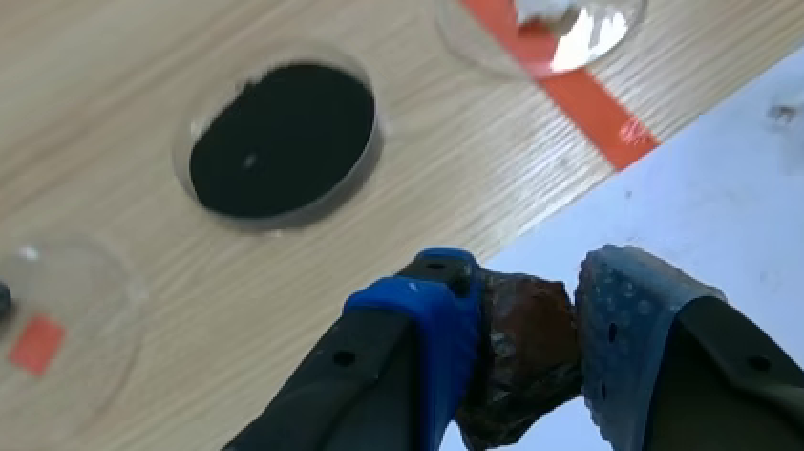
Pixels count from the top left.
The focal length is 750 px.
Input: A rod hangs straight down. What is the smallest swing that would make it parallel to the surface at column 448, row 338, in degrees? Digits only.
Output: 3
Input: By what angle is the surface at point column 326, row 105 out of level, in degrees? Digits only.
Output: 3
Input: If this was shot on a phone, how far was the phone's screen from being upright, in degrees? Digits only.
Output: 59
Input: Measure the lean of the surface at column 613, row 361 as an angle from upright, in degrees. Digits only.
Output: 18
